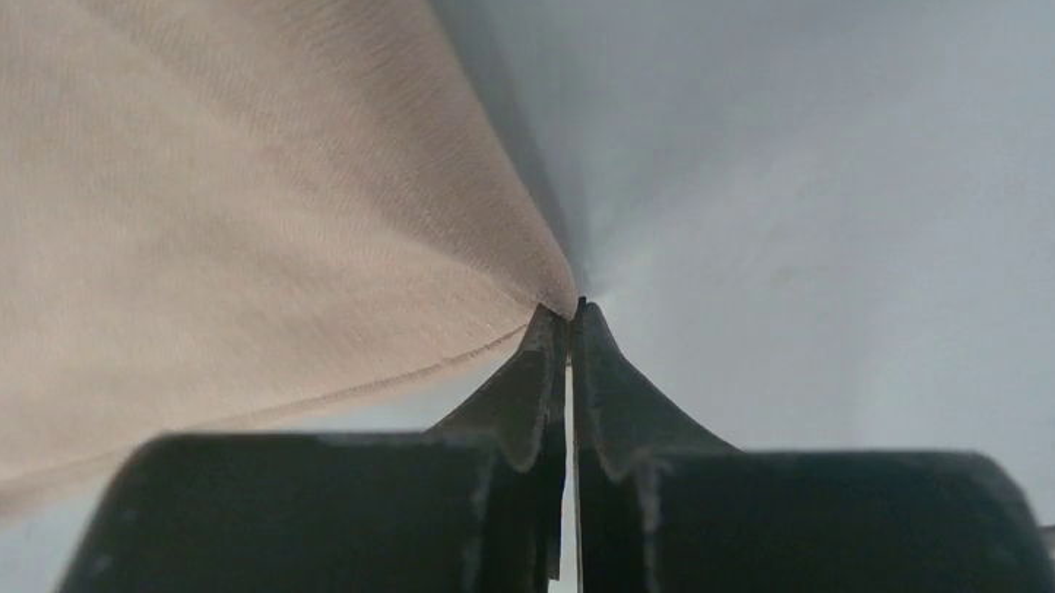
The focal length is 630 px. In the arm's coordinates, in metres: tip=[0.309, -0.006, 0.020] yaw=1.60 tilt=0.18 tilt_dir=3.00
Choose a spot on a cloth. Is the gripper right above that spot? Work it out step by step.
Cloth: pixel (254, 243)
Going straight down, the gripper lands at: (568, 284)
Gap right in the image ~ -0.071 m
Gap up in the image ~ 0.018 m
Image right, in the arm's axes = (cos(yaw), sin(yaw)) = (cos(1.60), sin(1.60)) = (-0.029, 1.000)
Image up, in the arm's axes = (-sin(yaw), cos(yaw)) = (-1.000, -0.029)
Move = gap right * image right + gap up * image up = -0.071 * (-0.029, 1.000) + 0.018 * (-1.000, -0.029) = (-0.016, -0.072) m
Goal = tip + move = (0.309, -0.006) + (-0.016, -0.072) = (0.293, -0.078) m
Distance to move = sqrt((-0.016)**2 + (-0.072)**2) = 0.074 m
Lined up (within 0.02 m)? 0.074 >= 0.02, so no
